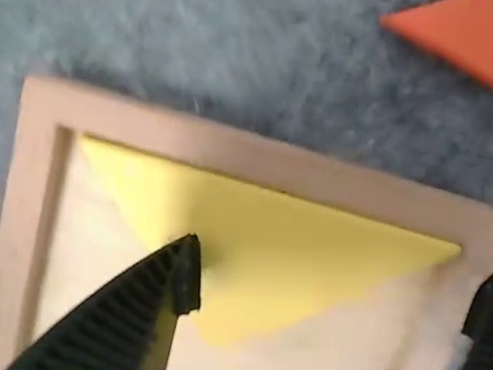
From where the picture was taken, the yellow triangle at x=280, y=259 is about 13.4 cm away.
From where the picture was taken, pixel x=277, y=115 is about 12.9 cm away.
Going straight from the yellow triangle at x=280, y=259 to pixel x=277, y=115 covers 3.8 cm.
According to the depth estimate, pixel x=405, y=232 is 12.8 cm from the camera.
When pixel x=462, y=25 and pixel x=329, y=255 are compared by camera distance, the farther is pixel x=329, y=255.
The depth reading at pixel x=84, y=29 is 12.3 cm.
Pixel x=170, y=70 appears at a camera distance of 12.6 cm.
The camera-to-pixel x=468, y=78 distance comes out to 12.5 cm.
